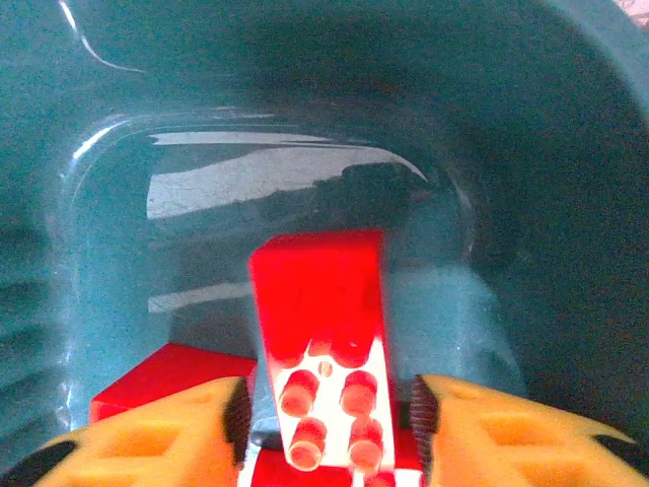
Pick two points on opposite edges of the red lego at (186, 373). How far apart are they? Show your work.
Actual span: about 4.2 cm
Opposite edges: (108, 387), (254, 361)
Span in pixels = sqrt((254 - 108)^2 + (387 - 361)^2) = 148 px
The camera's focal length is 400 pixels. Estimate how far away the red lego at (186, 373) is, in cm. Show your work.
Depth = focal length * actual span / span in pixels = 400 * 4.2 / 148 = 11.4 cm
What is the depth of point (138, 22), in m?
0.082
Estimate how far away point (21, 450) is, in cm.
13.4
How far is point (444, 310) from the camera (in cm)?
12.2
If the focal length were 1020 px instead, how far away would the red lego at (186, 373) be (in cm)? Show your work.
Depth = focal length * actual span / span in pixels = 1020 * 4.2 / 148 = 28.9 cm
